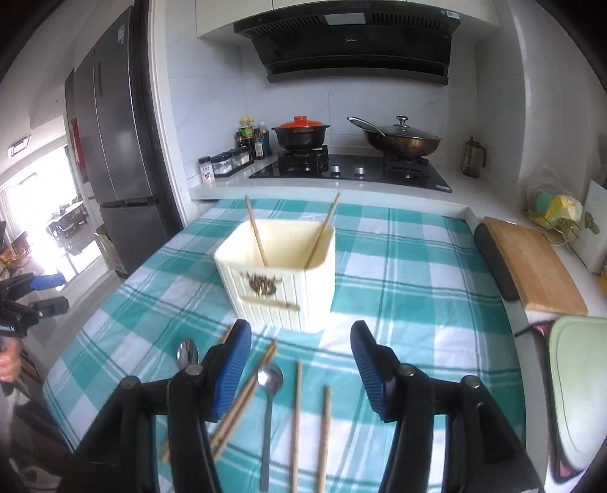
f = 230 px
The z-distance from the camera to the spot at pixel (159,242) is 1064 millimetres.
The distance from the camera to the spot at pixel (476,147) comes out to 738 millimetres.
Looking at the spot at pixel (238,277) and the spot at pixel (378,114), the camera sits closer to the spot at pixel (238,277).
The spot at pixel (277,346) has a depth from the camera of 335 millimetres.
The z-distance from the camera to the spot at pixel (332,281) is 377 millimetres.
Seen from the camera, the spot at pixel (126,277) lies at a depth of 1688 millimetres.
